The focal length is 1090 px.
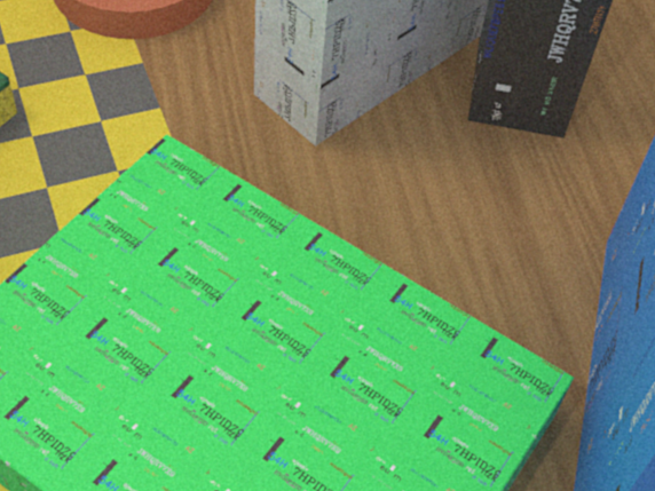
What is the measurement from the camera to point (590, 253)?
2.085 ft

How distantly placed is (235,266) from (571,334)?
0.191 m

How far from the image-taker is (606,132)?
0.694 meters

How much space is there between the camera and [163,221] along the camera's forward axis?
57.6 centimetres

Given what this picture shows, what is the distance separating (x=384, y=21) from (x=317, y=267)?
16.1 centimetres

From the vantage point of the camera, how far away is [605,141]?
68.9cm

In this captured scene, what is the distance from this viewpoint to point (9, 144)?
0.655m

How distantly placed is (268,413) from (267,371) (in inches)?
0.89

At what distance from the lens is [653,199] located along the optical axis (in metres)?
0.524

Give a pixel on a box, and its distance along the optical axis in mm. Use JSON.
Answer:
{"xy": [231, 383], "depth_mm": 522}

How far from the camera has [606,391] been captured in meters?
0.523

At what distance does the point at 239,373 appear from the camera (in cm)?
52.6

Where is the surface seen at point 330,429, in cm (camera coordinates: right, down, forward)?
(0.1, 8.6, 51.1)

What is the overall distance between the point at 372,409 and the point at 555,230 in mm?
190

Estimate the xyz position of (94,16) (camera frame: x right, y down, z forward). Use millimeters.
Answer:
(-151, -148, 702)
